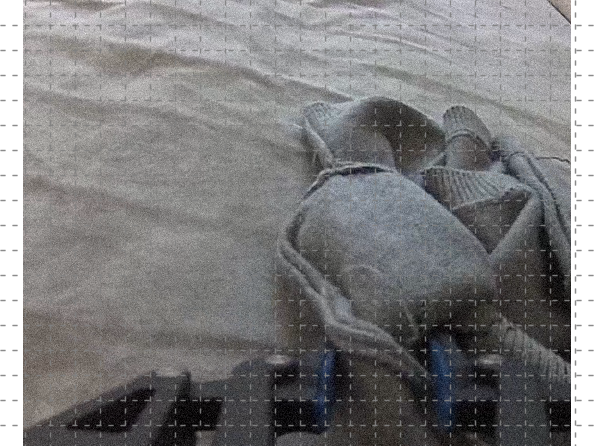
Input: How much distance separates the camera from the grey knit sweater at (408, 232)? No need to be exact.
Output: 16 cm.
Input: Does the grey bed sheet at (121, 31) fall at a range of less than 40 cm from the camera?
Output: Yes.
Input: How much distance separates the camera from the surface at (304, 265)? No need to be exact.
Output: 17 cm.
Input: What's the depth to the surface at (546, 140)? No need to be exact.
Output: 34 cm.
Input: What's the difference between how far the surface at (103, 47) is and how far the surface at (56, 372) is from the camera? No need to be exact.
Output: 13 cm.
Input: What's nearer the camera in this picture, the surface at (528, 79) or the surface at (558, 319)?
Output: The surface at (558, 319).
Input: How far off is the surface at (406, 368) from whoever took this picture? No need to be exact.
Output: 13 cm.
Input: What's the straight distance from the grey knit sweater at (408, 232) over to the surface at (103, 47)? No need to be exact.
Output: 21 cm.
